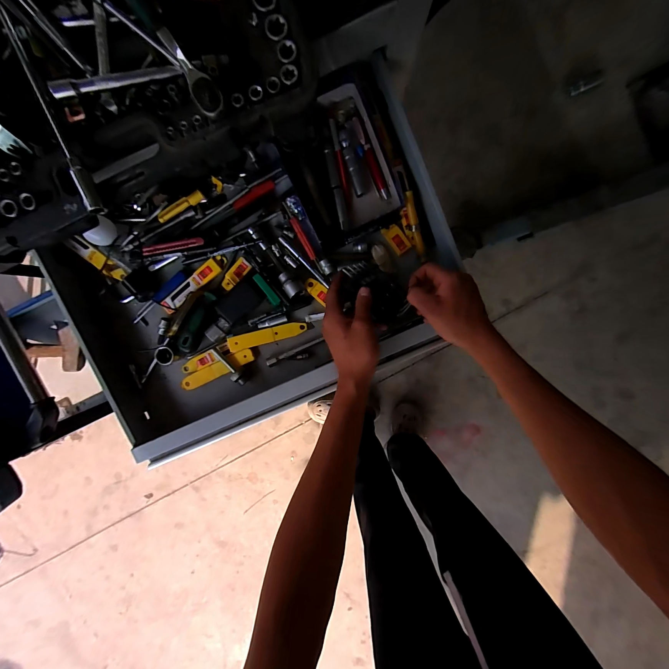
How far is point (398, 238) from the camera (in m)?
0.453
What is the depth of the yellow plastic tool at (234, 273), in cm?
46.8
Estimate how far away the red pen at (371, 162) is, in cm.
44.2
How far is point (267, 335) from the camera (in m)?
0.469
